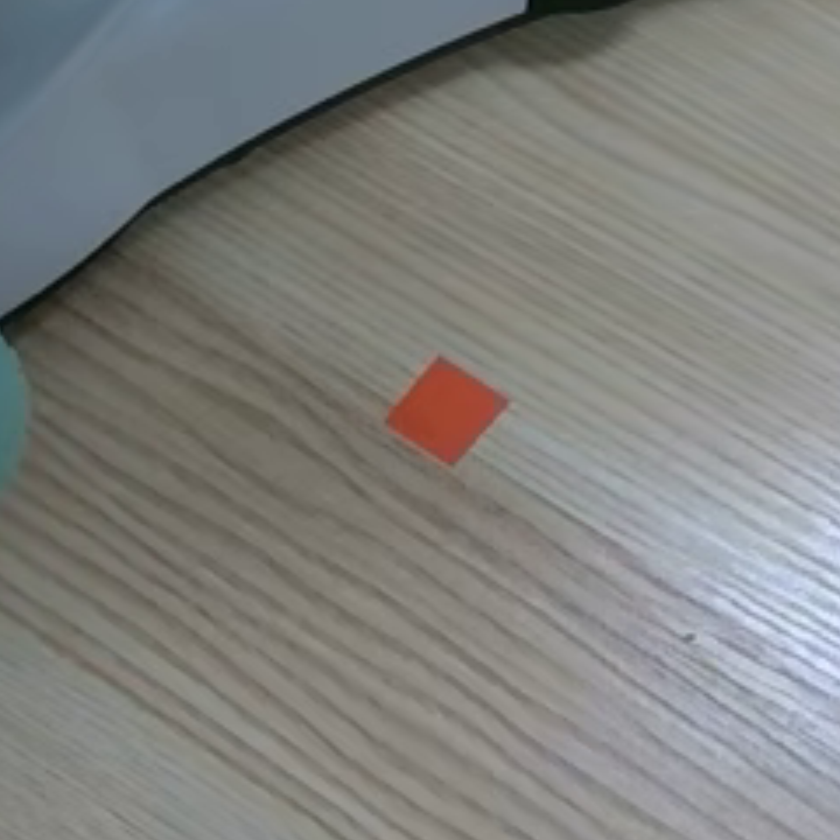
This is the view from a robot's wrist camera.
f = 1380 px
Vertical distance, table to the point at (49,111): 57 millimetres.
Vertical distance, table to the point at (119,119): 46 millimetres.
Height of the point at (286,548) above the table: 0 millimetres.
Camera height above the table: 273 millimetres.
